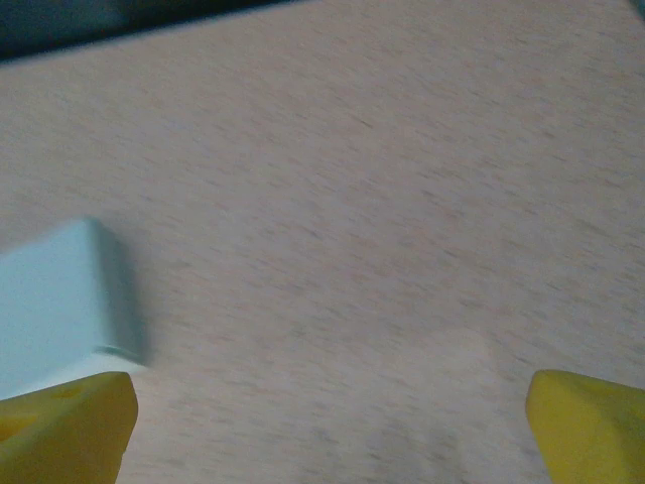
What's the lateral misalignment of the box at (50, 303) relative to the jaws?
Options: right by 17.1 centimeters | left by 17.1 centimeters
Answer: left by 17.1 centimeters
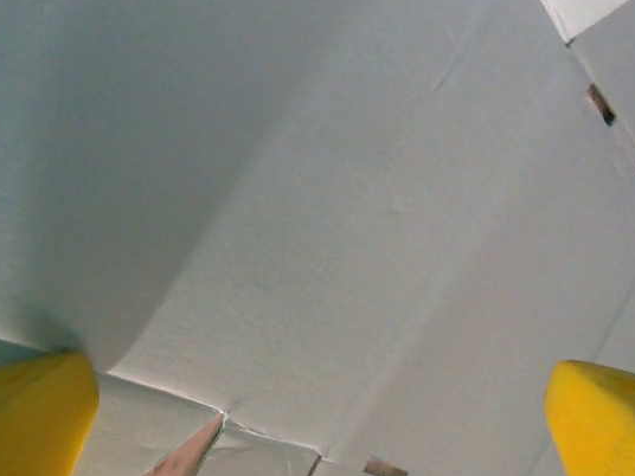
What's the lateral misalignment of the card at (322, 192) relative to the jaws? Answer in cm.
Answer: Right by 0.1 centimeters.
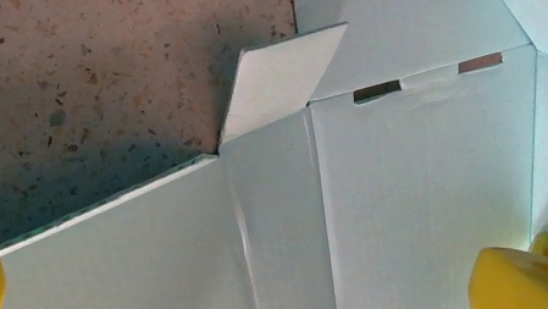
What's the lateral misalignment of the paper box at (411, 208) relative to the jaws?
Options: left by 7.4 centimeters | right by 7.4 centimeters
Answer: right by 7.4 centimeters
